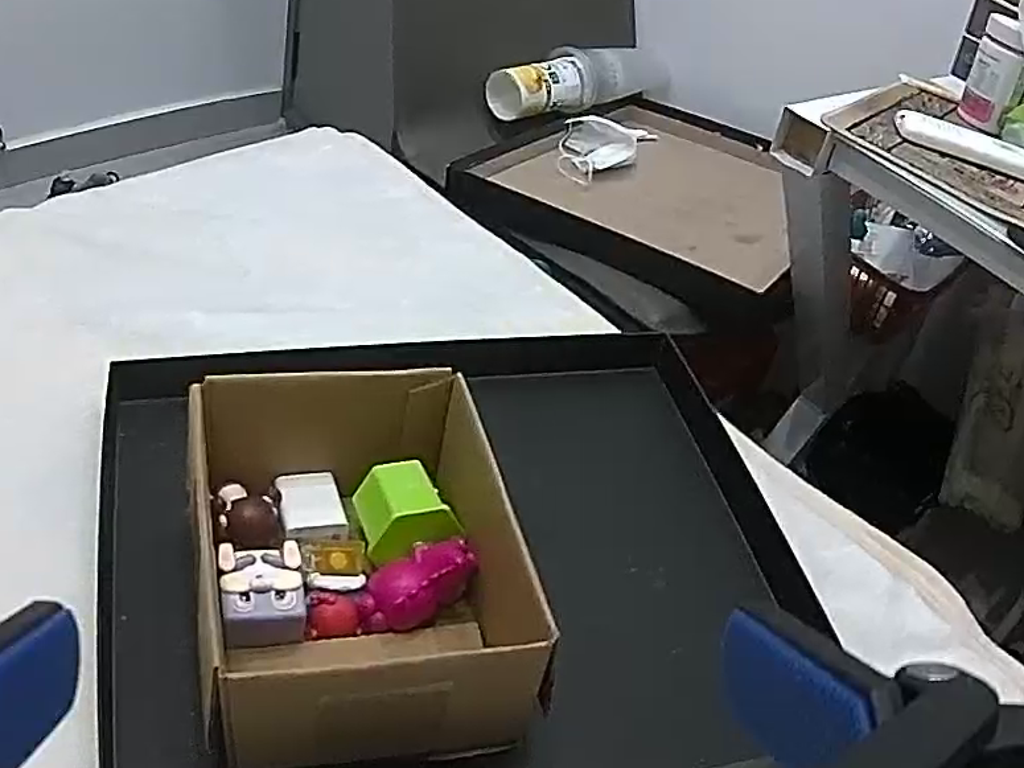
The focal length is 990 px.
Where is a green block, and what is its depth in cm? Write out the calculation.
Position in the image: (402, 504)
Edge pixels: (357, 523), (439, 491)
Size in the image = √((439 − 357)² + (523 − 491)²) = 88 px
Real size ≈ 4.9 cm
Depth = focal length × real size / size in the image = 990 × 4.9 / 88 = 55.1 cm
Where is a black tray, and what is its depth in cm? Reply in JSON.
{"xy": [628, 524], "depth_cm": 62.0}
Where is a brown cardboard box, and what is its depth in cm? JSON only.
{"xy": [378, 695], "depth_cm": 41.4}
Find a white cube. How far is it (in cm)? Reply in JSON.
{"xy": [315, 504], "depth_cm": 56.6}
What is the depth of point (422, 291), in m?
0.806
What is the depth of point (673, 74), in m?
1.247
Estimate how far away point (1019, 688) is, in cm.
52.3
